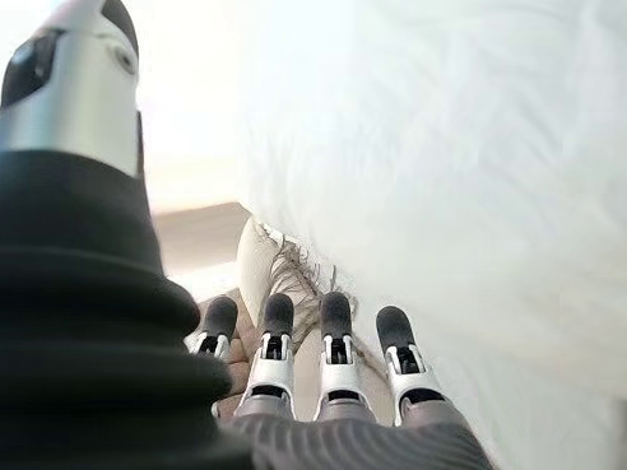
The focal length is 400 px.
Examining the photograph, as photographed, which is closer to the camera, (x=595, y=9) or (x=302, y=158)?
(x=595, y=9)

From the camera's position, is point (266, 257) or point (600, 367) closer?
point (600, 367)

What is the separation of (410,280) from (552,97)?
324 millimetres

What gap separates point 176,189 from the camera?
325.7 cm

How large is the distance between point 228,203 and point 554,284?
3.181 meters

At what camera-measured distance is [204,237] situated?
3.093 metres

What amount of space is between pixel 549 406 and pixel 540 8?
39.0cm

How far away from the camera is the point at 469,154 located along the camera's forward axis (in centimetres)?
47.9

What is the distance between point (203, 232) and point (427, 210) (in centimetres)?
276.7

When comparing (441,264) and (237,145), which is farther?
(237,145)

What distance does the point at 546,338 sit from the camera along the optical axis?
433 mm

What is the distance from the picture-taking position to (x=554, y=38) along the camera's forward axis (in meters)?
0.367

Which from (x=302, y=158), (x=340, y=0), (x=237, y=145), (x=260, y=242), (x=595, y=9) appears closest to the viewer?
(x=595, y=9)

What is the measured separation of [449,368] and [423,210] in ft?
0.749

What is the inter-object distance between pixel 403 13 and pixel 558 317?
342mm

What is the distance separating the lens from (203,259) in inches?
114.45

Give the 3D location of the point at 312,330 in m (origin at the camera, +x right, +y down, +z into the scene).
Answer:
(-0.001, 0.247, 1.033)

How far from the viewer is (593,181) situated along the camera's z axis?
0.364m

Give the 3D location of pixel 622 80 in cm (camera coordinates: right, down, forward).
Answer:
(24.2, -12.2, 33.5)

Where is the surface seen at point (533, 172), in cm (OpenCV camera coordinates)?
(21.5, -6.2, 41.1)

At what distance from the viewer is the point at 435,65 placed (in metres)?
0.457

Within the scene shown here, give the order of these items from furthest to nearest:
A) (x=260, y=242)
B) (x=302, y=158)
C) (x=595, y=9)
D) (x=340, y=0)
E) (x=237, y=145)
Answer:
(x=260, y=242) → (x=237, y=145) → (x=302, y=158) → (x=340, y=0) → (x=595, y=9)

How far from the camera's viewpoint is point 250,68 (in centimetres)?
83.8
